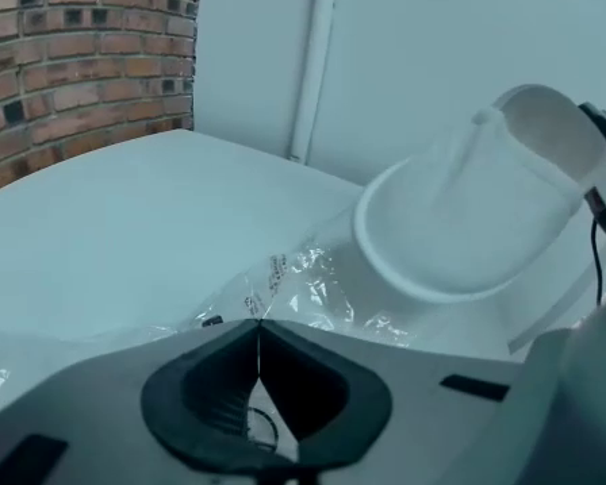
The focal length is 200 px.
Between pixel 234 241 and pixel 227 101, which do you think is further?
pixel 227 101

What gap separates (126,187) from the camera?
0.224 metres

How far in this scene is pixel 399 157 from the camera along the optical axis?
16.61 inches

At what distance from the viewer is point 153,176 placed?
0.865 feet

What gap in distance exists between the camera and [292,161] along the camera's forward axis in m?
0.491

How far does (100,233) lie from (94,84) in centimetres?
41.8

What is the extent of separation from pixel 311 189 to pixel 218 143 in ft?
0.915

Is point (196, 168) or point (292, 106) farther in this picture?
point (292, 106)

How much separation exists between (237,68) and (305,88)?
21.2 centimetres

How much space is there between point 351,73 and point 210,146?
358 millimetres

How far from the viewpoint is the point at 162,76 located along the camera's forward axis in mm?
368

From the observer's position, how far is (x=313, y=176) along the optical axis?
407mm

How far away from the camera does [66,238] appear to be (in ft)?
0.430

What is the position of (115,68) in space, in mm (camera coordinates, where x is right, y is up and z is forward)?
(-411, 408, 243)

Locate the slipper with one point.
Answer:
[470,216]

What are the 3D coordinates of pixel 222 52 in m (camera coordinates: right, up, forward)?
(-0.193, 0.524, 0.392)

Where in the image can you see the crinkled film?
(298, 283)

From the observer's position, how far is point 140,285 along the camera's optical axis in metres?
0.137
